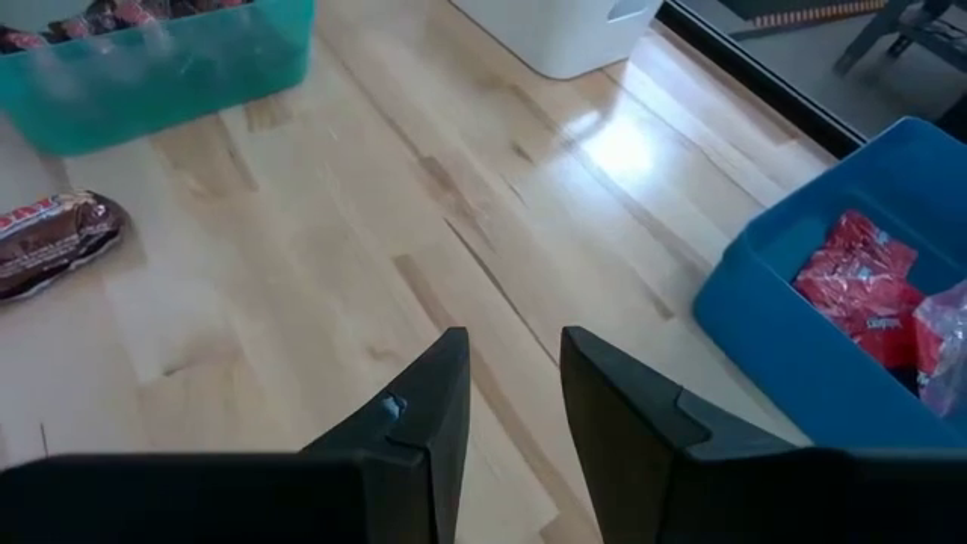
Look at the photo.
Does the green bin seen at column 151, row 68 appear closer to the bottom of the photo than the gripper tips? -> no
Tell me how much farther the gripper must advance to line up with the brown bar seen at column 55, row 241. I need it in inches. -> 4.5
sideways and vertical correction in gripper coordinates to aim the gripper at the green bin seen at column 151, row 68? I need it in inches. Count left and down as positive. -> 7.5, -2.5
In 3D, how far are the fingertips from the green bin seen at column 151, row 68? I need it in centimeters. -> 27.7
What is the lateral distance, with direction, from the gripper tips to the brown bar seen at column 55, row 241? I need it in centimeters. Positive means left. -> 20.3
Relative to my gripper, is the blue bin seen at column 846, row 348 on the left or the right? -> right
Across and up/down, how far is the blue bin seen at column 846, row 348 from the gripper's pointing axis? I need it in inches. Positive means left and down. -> -6.1, 2.2
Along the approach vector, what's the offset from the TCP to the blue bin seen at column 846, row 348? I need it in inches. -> 3.9
